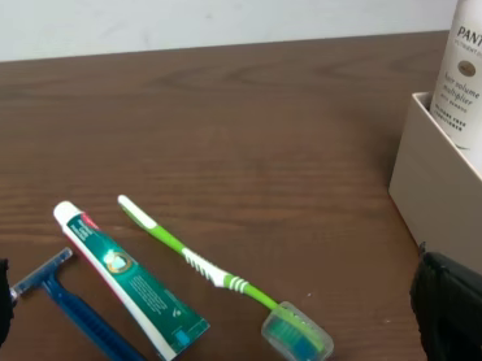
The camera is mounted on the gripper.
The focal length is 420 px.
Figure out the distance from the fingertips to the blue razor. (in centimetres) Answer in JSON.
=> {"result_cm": 20.1}
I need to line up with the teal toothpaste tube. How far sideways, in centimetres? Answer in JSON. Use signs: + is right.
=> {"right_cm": -1.7}
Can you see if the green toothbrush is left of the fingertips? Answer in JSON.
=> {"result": false}
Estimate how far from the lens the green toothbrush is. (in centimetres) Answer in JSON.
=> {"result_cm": 23.6}
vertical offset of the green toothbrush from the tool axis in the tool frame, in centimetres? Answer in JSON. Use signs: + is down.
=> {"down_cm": 13.7}
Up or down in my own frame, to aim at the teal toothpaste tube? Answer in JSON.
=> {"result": "down"}
